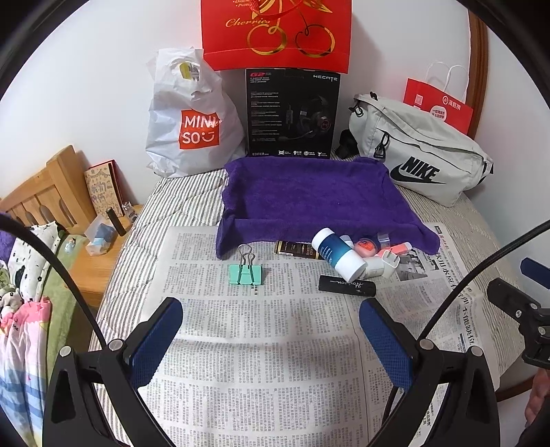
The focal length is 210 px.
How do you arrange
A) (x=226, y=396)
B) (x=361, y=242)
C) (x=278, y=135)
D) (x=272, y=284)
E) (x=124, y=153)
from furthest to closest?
(x=124, y=153) → (x=278, y=135) → (x=361, y=242) → (x=272, y=284) → (x=226, y=396)

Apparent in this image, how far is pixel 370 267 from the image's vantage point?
0.853 feet

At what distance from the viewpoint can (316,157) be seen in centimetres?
50.9

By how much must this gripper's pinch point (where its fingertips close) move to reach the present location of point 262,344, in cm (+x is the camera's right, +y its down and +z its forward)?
(-1.1, 8.2, 8.3)

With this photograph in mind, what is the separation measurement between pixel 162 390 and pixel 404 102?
32.55 inches

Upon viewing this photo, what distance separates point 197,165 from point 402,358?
0.49m

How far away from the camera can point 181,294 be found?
257 millimetres

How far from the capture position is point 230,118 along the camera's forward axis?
0.38 meters

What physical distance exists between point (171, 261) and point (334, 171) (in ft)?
1.23

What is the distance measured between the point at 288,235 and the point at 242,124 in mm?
328

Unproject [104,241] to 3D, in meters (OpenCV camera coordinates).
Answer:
(-0.528, 0.008, 0.515)

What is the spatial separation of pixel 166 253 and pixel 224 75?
16.93 inches

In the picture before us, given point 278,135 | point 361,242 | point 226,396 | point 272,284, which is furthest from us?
point 278,135

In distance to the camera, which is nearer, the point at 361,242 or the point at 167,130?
the point at 361,242

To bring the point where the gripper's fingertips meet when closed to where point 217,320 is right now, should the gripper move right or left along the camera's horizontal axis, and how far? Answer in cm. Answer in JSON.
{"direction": "left", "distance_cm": 6.6}

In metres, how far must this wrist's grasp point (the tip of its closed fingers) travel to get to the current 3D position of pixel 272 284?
0.15

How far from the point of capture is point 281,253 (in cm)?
30.4

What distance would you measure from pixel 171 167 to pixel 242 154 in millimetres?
179

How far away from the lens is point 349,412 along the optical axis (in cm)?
15.6

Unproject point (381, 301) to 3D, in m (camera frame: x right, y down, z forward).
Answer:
(0.148, 0.084, 0.249)

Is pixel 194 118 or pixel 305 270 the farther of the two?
pixel 194 118

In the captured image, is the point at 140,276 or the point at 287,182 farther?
the point at 287,182

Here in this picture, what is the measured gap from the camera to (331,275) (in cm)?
28.3

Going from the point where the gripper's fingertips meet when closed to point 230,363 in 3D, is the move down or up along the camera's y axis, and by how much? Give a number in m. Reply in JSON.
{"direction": "down", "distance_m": 0.099}

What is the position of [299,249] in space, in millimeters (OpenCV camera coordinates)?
(39, 16, 302)

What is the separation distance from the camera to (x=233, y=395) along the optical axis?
17.2cm

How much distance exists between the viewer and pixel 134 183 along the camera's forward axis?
633mm
